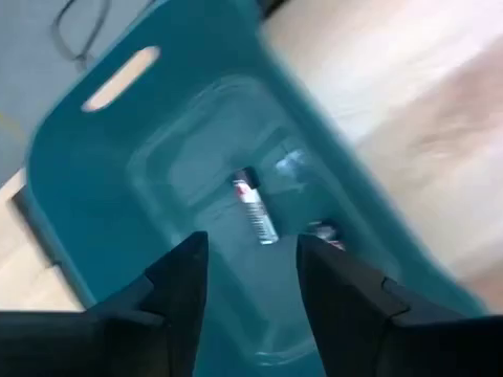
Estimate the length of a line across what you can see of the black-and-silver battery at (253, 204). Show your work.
Physical size ≈ 5.0 cm
Endpoints: (240, 171), (269, 243)
Size in pixels = √((269 − 240)² + (243 − 171)²) = 78 px
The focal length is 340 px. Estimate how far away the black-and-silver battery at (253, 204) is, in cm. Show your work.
Depth = focal length × physical size / size in pixels = 340 × 5.0 / 78 = 21.8 cm
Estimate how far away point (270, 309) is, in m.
0.222
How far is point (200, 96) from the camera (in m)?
0.223
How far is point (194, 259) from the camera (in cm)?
8.4
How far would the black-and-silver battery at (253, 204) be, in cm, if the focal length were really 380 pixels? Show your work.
Depth = focal length × physical size / size in pixels = 380 × 5.0 / 78 = 24.4 cm
